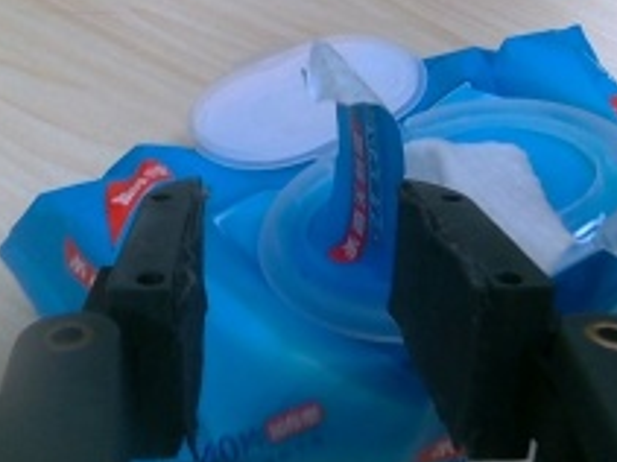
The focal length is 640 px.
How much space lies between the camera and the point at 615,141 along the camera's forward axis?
0.575 feet

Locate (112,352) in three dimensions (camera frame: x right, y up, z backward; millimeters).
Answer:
(-21, -13, -66)

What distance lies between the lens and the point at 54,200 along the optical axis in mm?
171

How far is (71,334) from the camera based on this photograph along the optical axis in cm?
7.0

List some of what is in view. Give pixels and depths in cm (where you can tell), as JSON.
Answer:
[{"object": "white wipe", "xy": [486, 179]}, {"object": "peeled blue seal strip", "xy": [358, 185], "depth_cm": 14.5}]

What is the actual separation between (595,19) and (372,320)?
0.23 m

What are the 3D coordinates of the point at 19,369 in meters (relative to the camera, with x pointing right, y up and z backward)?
(-0.029, -0.014, -0.063)

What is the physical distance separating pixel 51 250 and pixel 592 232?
5.38 inches

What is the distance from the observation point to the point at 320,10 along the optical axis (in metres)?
0.29

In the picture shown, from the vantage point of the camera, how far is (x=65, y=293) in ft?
0.56

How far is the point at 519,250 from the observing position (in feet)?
0.27

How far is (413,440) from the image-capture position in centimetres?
14.0

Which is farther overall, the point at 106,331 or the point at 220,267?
the point at 220,267

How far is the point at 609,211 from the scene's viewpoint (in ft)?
0.51

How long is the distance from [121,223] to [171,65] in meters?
0.13

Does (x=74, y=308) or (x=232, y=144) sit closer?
(x=74, y=308)

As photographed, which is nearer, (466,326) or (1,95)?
(466,326)

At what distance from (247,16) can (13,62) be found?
0.341 feet
